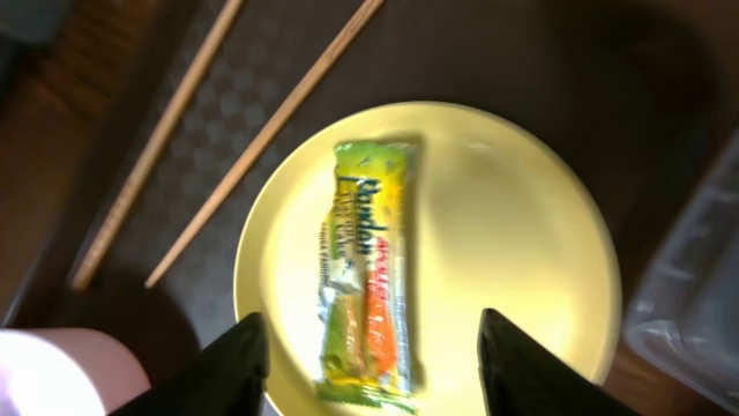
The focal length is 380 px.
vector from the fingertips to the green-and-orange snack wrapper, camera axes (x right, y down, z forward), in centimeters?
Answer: (0.0, 4.5, 9.9)
